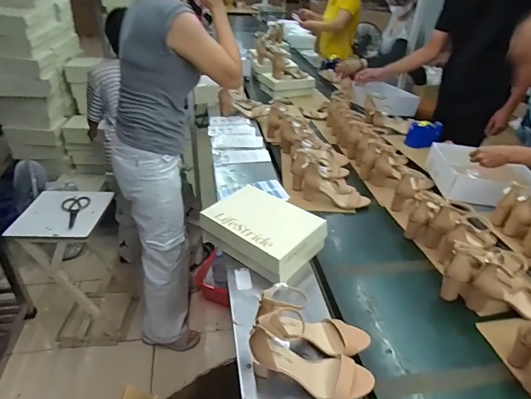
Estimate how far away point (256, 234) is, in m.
0.98
